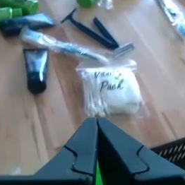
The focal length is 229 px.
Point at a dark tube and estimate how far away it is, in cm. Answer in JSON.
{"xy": [35, 70], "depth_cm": 35.2}
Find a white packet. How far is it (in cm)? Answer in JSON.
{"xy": [109, 89], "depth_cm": 33.5}
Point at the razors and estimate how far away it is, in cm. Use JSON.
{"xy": [89, 30], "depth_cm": 43.8}
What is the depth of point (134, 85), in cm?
34.6
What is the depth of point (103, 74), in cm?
35.4
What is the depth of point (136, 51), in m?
0.419
